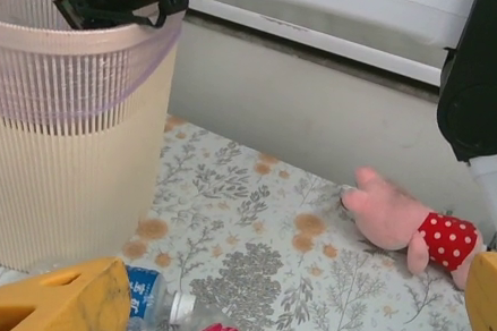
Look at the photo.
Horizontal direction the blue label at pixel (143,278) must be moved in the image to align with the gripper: right.
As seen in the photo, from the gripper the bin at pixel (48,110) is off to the left.
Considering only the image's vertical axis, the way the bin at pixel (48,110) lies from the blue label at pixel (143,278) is up.
